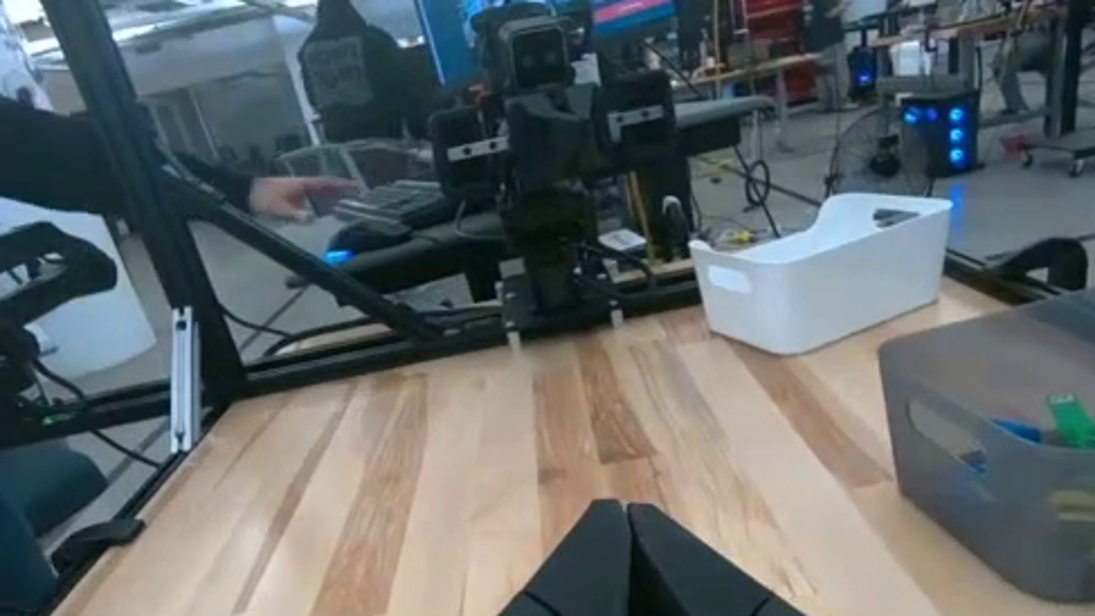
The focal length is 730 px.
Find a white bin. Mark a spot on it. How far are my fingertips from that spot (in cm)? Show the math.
Where the fingertips would meet: at (626, 530), depth ≈ 10.9 cm
White bin: at (797, 291), depth ≈ 56.5 cm
Forward = object depth − fingertip depth = 56.5 − 10.9 = 45.6 cm
Right of the fingertips ≈ 17.6 cm
Down from the fingertips ≈ -10.7 cm
Total distance = √(forward² + right² + down²) = √(45.6² + 17.6² + (-10.7)²) = 50.0 cm
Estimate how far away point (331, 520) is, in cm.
50.2
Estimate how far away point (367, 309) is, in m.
0.74
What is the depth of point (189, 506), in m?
0.56
